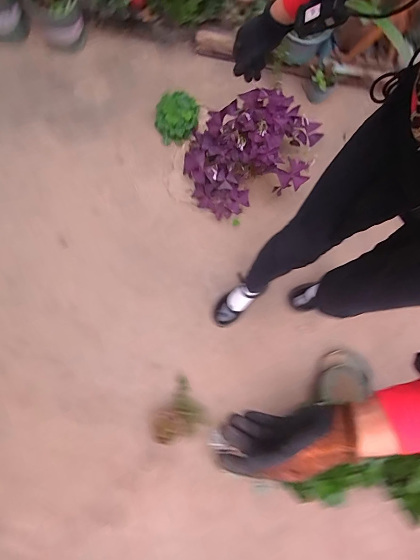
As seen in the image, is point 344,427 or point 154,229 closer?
point 344,427

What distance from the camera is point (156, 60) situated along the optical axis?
1.38 metres

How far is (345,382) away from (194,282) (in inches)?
26.09

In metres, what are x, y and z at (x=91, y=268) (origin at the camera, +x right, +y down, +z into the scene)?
(-0.441, -0.045, 1.219)

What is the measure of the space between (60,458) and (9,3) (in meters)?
1.65

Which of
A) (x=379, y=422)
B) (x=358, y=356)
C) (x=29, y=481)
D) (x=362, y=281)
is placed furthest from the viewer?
(x=358, y=356)

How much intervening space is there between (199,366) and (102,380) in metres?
0.34

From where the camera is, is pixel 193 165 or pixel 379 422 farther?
pixel 193 165

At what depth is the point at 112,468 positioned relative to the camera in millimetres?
1083

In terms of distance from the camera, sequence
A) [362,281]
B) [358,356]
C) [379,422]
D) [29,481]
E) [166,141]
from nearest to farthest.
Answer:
[379,422] → [362,281] → [29,481] → [358,356] → [166,141]

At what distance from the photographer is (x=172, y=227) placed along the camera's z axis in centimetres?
130.7

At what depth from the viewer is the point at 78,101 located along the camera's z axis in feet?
4.33

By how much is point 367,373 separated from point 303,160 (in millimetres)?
876

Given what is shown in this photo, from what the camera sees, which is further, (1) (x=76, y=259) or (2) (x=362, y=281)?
(1) (x=76, y=259)

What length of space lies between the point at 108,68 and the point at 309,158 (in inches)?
35.43

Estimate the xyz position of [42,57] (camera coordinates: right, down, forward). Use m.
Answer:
(-0.692, -0.918, 1.355)

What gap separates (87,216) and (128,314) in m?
0.42

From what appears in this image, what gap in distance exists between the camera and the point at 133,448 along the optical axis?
1.10 metres

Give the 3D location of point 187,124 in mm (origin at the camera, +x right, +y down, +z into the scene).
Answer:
(-89, -618, 1301)

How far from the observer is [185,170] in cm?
127.0

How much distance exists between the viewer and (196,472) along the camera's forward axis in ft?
3.62

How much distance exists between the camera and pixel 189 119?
4.263ft

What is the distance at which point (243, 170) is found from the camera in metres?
1.21
